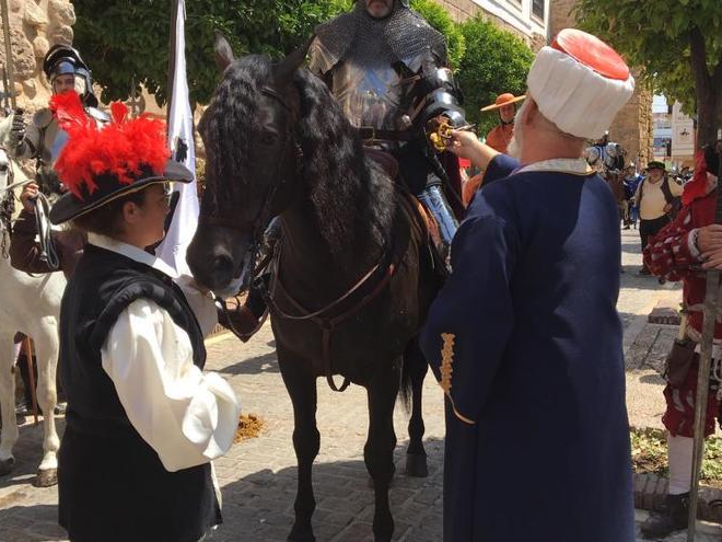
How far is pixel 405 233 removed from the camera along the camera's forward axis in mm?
3464

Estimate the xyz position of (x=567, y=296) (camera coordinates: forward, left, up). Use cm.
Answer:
(188, -54, -7)

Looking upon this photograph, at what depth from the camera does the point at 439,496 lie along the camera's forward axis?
13.8 ft

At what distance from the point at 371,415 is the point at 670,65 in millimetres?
6182

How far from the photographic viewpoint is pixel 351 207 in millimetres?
3084

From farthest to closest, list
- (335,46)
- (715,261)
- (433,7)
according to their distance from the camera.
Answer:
1. (433,7)
2. (335,46)
3. (715,261)

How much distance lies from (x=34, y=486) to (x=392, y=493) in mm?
2282

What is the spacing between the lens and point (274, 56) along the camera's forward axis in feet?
29.0

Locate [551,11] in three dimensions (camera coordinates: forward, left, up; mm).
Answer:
(44164, -11874, 16119)

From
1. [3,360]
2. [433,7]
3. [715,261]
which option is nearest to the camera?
[715,261]

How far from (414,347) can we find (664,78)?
658 centimetres

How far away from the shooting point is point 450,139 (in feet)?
9.59

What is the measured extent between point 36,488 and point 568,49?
4.18 meters

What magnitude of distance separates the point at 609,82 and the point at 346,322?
5.75ft

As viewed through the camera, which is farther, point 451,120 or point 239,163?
point 451,120

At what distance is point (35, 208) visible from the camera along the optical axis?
169 inches

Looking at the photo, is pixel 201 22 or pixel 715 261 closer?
pixel 715 261

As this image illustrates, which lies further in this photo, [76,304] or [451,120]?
[451,120]

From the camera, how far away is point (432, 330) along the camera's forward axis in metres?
1.92

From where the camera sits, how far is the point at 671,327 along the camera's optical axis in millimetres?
8514

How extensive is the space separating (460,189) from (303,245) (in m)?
1.57

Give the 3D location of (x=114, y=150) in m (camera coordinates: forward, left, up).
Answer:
(2.03, 0.70, 0.34)

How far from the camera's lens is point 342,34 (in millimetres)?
3909
